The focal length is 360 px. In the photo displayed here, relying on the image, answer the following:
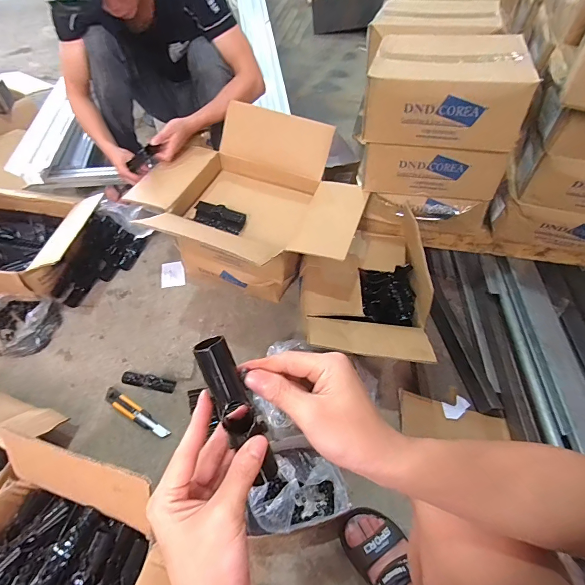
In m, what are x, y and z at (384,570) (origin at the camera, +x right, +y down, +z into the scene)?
(0.157, 0.471, 0.609)

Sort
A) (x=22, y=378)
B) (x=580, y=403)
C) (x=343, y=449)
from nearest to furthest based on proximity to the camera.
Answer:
1. (x=343, y=449)
2. (x=580, y=403)
3. (x=22, y=378)

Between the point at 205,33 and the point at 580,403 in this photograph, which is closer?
the point at 580,403

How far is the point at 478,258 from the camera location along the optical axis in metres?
1.055

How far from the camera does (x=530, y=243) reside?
0.965 meters

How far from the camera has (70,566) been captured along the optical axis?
534 mm

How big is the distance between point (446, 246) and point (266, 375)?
90.7 cm

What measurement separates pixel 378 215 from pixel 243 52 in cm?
57.7

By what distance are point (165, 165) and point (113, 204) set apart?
21.0cm

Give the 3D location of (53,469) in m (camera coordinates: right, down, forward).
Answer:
(-0.367, 0.271, 0.552)

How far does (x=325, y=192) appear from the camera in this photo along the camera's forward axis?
36.42 inches

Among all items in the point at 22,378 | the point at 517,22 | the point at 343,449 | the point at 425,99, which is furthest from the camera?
the point at 517,22

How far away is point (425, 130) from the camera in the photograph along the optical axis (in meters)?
0.751

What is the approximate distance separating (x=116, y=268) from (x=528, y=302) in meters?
1.172

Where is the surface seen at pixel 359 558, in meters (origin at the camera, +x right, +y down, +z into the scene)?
(0.123, 0.485, 0.655)

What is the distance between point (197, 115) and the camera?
0.965 m

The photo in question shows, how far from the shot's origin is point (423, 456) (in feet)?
0.915

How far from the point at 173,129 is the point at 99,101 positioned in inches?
12.77

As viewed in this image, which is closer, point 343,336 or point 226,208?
point 343,336

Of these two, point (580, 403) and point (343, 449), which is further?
point (580, 403)

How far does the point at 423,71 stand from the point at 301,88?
133.8cm

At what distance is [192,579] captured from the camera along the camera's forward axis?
24.4 centimetres

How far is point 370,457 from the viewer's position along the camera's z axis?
0.277 m
